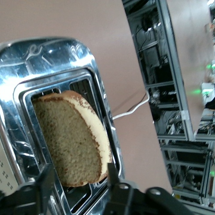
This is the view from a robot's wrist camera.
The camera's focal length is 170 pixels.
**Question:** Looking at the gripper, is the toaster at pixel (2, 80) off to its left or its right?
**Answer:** Left.

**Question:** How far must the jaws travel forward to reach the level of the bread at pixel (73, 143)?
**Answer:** Roughly 1.3 centimeters.

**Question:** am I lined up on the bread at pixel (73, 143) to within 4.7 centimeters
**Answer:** Yes.

